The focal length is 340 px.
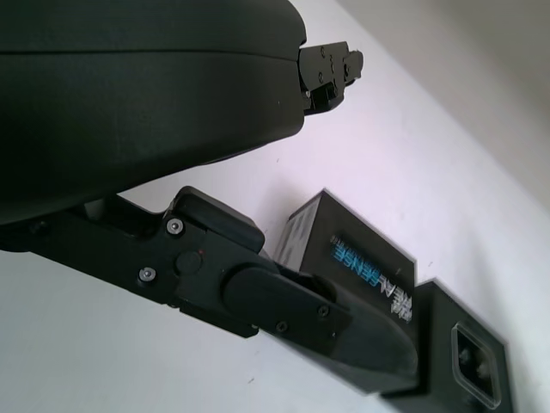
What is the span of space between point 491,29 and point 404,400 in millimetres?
600

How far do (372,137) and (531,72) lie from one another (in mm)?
423

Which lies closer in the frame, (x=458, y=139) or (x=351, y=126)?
(x=351, y=126)

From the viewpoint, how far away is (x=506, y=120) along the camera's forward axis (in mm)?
599

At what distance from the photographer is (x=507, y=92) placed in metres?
0.587

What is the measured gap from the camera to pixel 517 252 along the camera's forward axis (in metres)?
0.393

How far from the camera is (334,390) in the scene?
7.29 inches

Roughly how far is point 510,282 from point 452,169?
139mm

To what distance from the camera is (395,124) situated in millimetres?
373

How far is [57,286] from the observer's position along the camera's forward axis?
5.47 inches

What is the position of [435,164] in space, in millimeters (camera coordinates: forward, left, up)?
(380, -182, 44)

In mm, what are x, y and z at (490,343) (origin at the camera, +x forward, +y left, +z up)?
(227, -147, -95)

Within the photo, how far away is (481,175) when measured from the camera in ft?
1.440

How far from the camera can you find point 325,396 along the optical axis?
7.11 inches

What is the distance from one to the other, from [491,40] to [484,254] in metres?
0.408

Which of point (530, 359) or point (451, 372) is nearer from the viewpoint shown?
point (451, 372)

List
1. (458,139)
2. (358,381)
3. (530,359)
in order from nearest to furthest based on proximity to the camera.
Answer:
(358,381) < (530,359) < (458,139)

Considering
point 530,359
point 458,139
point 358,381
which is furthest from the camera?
point 458,139

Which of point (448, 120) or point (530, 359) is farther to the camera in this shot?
point (448, 120)

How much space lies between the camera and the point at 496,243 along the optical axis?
375 mm

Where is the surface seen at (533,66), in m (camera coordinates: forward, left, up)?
(0.546, -0.422, 0.224)

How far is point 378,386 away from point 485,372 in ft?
0.263

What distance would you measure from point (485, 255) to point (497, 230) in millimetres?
62
